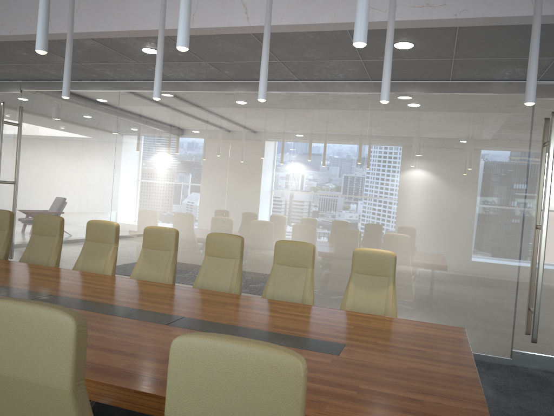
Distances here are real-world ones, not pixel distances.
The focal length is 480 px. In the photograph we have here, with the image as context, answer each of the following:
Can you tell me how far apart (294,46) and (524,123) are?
3017 millimetres

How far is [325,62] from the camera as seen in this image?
18.8 ft

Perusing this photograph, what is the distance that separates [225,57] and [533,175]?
406cm

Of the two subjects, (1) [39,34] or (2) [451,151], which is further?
(2) [451,151]

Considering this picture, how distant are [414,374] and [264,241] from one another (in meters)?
4.33

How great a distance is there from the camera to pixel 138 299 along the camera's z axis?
13.2ft

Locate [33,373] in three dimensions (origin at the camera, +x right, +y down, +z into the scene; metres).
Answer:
(-0.83, 0.56, 1.64)

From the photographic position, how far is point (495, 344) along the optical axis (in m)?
5.99

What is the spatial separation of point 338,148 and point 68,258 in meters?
4.83

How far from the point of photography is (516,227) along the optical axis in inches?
233

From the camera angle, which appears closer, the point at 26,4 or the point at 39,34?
the point at 39,34

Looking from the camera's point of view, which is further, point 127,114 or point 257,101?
point 127,114

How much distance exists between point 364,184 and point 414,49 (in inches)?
79.2

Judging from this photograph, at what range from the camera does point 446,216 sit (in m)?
6.18

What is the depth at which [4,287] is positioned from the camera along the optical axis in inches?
161

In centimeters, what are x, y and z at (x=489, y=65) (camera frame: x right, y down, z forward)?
(238, -159, 536)

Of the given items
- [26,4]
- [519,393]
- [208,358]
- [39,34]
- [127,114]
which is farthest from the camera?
[127,114]

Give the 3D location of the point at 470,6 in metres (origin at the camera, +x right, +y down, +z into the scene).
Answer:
(1.64, -1.71, 4.08)

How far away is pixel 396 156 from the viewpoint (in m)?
6.37

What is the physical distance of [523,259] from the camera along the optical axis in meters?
5.93

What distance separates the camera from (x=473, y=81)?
6050mm

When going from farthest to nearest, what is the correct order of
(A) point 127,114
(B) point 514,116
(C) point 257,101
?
(A) point 127,114 → (C) point 257,101 → (B) point 514,116

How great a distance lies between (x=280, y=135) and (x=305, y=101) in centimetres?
60
